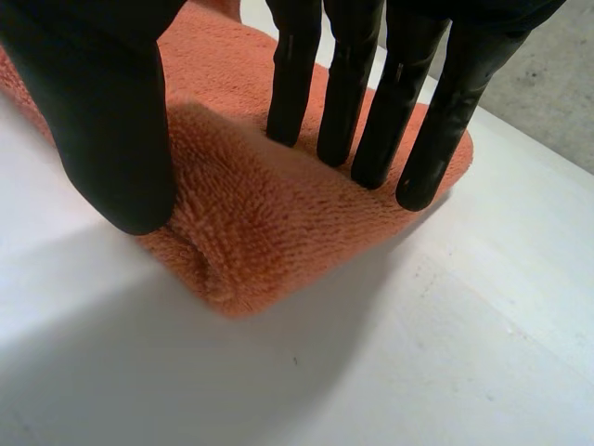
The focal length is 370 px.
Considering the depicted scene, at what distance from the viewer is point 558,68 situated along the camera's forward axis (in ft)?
1.799

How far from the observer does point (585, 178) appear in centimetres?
53.1

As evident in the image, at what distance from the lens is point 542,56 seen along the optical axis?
0.555 m

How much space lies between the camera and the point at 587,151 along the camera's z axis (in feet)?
1.837

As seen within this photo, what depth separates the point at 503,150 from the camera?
1.603 feet

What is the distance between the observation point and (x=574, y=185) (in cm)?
49.1

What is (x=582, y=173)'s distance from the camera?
544 millimetres

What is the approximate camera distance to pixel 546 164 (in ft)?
1.681
